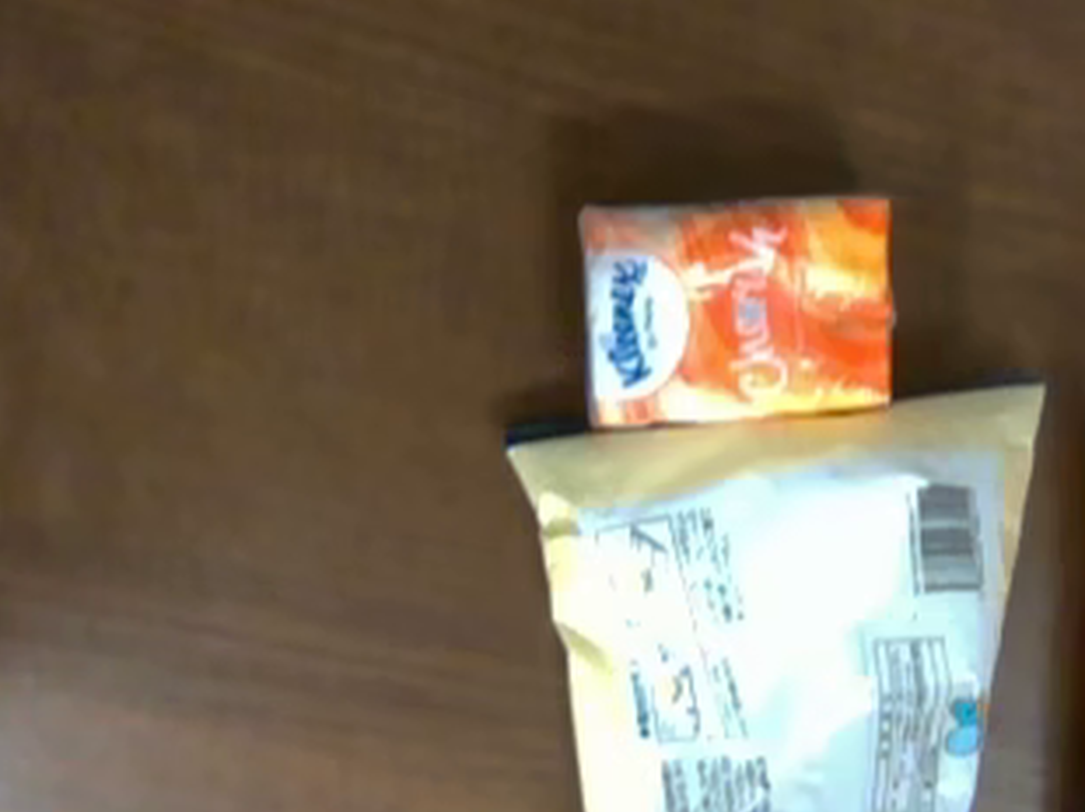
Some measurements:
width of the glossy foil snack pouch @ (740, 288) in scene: 50 mm.
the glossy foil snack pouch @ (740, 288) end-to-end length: 72 mm.
